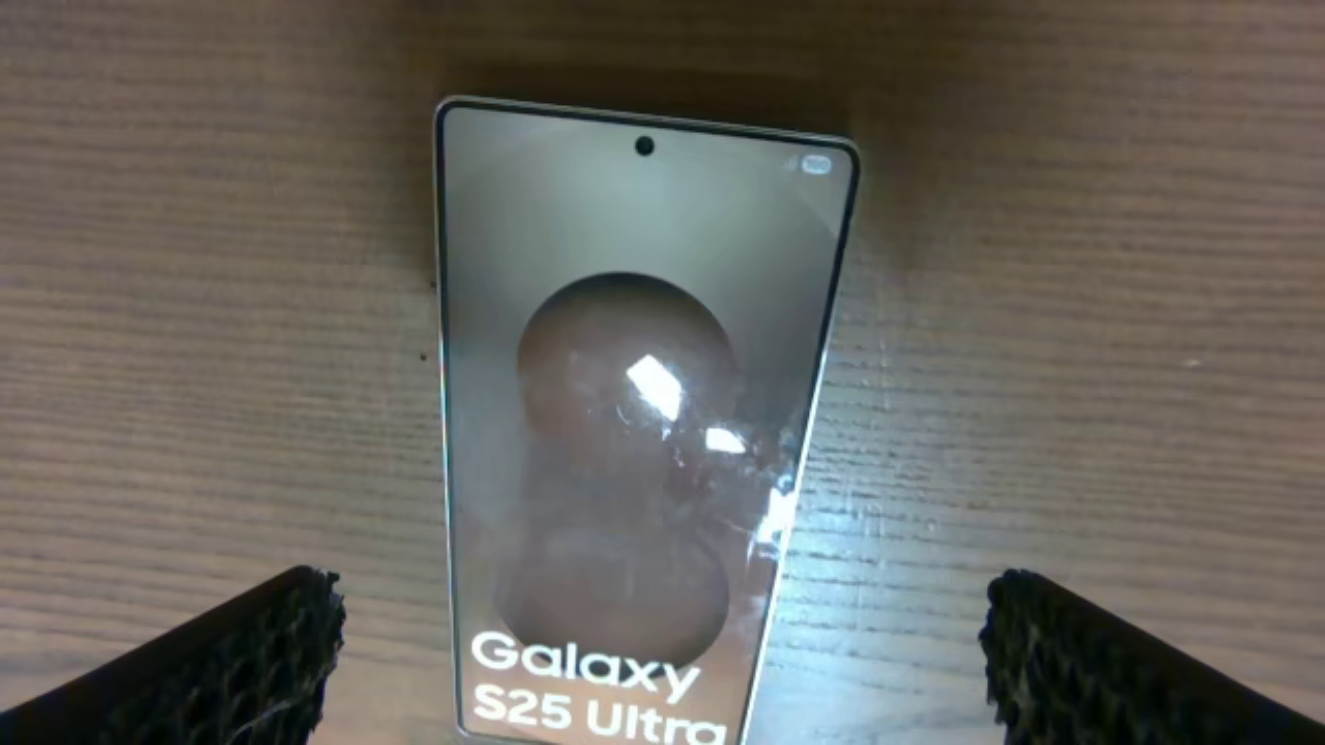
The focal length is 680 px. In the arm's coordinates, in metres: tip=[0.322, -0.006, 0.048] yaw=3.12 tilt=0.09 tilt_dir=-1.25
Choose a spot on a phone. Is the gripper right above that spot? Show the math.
Phone: pixel (642, 230)
Spot straight below the gripper: (670, 450)
Offset right in the image ≈ -0.005 m
Offset up in the image ≈ 0.046 m
Image right, in the arm's axes = (cos(yaw), sin(yaw)) = (cos(3.12), sin(3.12)) = (-1.000, 0.022)
Image up, in the arm's axes = (-sin(yaw), cos(yaw)) = (-0.022, -1.000)
Move = offset right × image right + offset up × image up = -0.005 × (-1.000, 0.022) + 0.046 × (-0.022, -1.000) = (0.004, -0.046) m
Goal = tip + move = (0.322, -0.006) + (0.004, -0.046) = (0.326, -0.052) m
Length of the move = √(0.004² + (-0.046)²) = 0.046 m
Lined up (within 0.02 m)? 0.046 ≥ 0.02, so no
